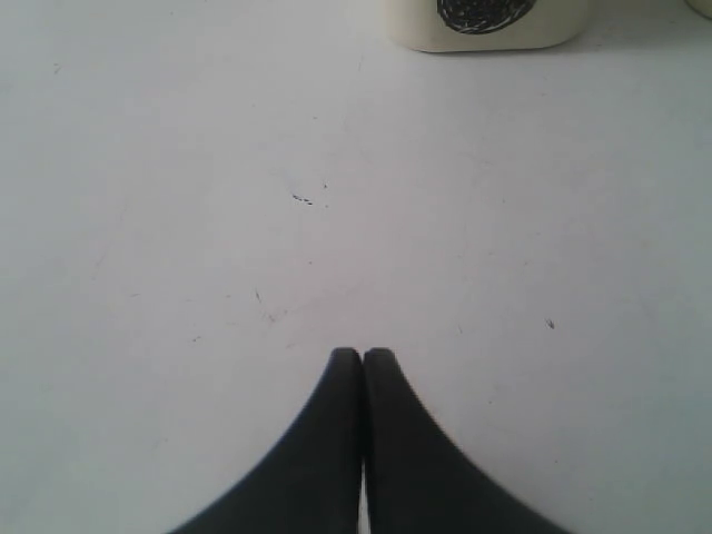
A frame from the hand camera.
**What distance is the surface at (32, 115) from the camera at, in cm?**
39.2 centimetres

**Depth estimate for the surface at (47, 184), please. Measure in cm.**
33.7 centimetres

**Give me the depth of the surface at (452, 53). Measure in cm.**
41.3 centimetres

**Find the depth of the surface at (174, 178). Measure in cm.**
33.4 centimetres

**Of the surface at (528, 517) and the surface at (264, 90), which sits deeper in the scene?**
the surface at (264, 90)

